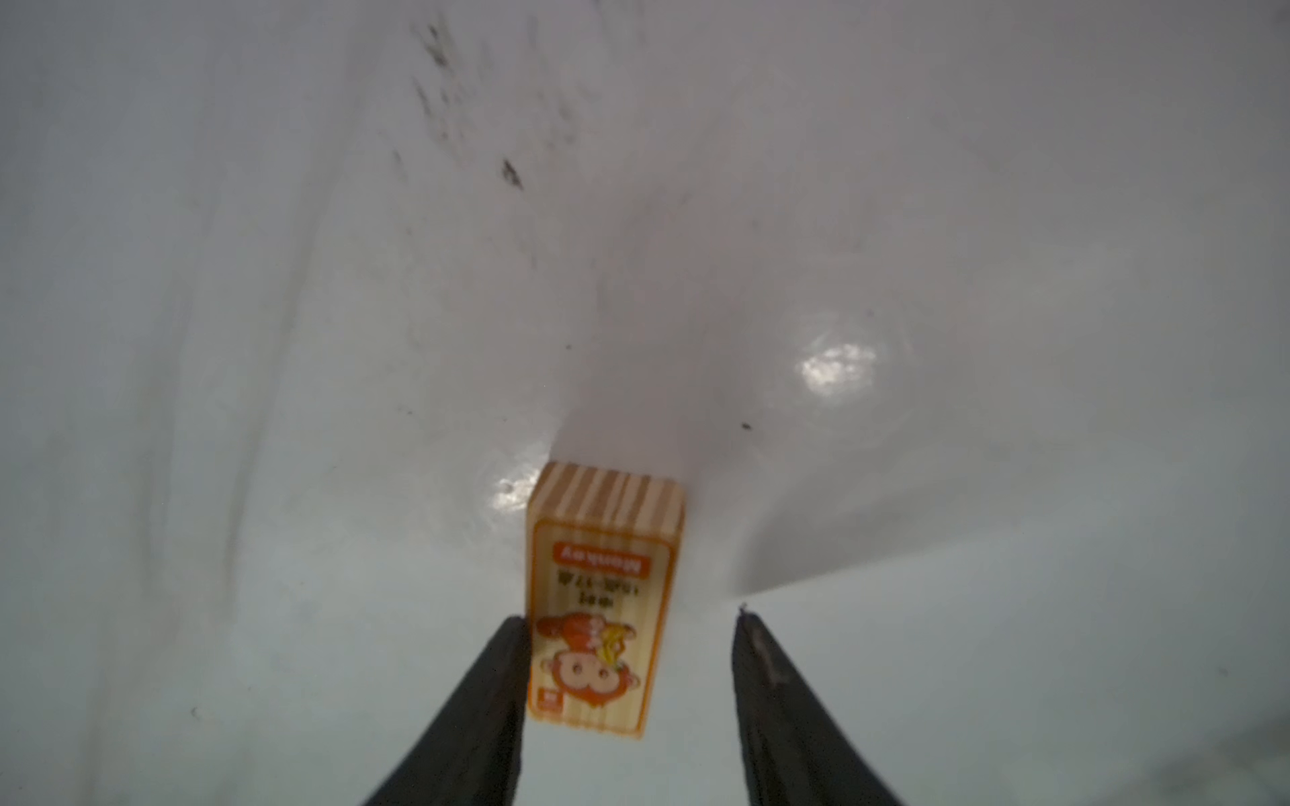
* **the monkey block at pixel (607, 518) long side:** 2.2 inches.
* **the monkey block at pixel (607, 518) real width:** 1.1 inches.
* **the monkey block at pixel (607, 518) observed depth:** 3.2 inches.
